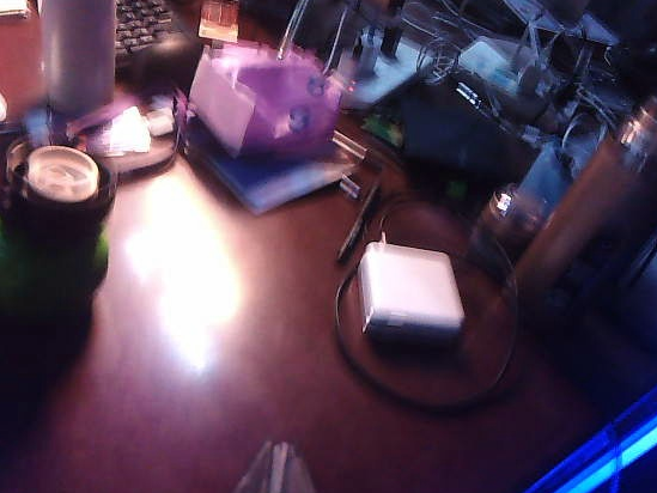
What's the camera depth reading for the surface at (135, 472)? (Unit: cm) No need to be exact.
32
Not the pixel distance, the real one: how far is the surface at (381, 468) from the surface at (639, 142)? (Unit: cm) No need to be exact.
30
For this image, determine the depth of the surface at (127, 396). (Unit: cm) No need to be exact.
35
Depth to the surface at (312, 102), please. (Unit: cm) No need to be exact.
57
